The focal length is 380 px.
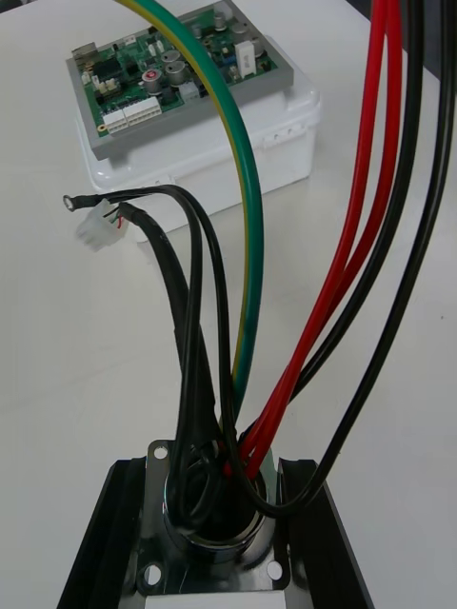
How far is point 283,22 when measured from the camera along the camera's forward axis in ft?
2.121

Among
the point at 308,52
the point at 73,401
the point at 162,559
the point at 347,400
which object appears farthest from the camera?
the point at 308,52

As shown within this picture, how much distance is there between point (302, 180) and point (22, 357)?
15.47 inches

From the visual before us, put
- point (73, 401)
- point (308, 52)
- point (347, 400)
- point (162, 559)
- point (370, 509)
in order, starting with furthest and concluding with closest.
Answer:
point (308, 52) > point (73, 401) > point (347, 400) > point (370, 509) > point (162, 559)

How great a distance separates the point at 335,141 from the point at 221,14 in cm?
20.6

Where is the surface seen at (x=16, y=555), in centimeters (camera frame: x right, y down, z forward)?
(-18.1, 22.0, 32.1)

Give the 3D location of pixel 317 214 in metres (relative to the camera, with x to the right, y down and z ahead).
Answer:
(0.110, -0.106, 0.444)

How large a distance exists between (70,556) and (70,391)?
5.74 inches

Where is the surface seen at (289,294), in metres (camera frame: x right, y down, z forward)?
(0.069, -0.009, 0.400)

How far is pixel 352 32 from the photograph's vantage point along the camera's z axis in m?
0.601

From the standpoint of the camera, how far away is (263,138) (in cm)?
37.2

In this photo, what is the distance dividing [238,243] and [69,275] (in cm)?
21.1

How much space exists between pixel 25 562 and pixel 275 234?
0.401 metres

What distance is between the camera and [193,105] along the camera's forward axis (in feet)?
1.081

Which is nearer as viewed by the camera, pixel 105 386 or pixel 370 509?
pixel 370 509

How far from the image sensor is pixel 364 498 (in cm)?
30.3

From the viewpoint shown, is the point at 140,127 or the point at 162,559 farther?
the point at 140,127

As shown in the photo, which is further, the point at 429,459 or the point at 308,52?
the point at 308,52

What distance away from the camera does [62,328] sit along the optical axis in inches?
16.60

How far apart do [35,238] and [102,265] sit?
117 millimetres

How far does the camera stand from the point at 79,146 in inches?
22.44

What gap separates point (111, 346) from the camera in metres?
0.402

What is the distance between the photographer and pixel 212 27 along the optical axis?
0.377 meters
